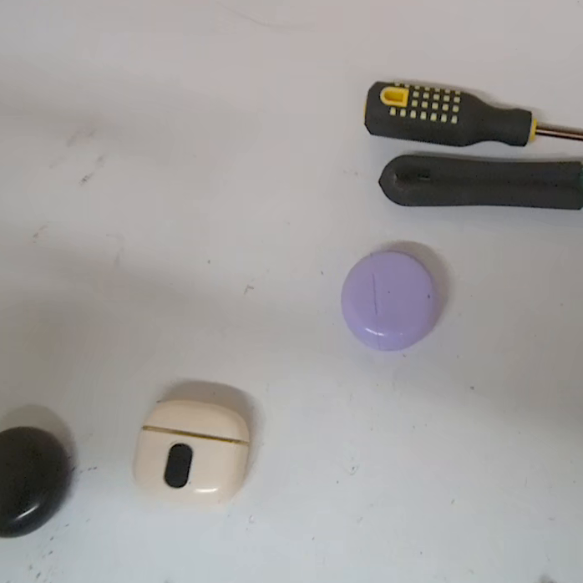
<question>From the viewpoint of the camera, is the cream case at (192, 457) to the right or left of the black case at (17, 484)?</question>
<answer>right</answer>
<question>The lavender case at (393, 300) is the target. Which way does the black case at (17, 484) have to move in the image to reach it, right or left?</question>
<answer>right</answer>
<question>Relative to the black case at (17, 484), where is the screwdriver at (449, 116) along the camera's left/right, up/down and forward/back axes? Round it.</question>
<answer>right by 21 cm / up by 17 cm / forward by 3 cm</answer>
